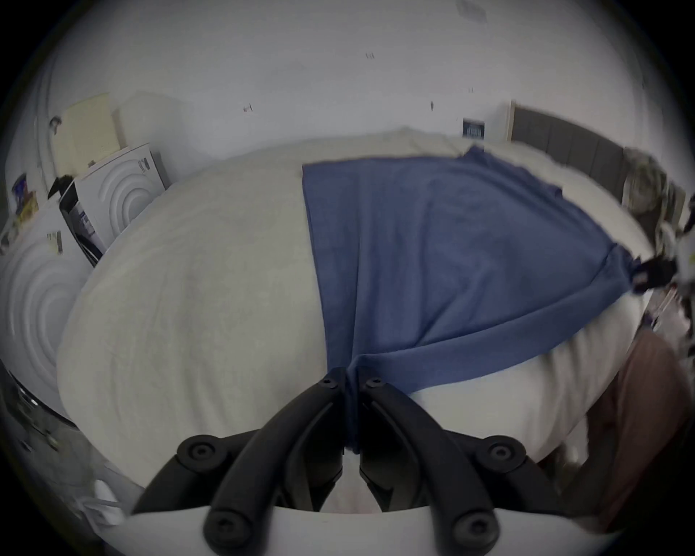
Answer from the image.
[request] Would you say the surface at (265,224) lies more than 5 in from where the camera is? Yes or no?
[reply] Yes
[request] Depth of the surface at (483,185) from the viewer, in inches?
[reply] About 12.0 in from the camera.
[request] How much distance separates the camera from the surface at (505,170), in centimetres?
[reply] Somewhere near 34.4 cm.
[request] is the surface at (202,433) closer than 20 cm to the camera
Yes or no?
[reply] Yes
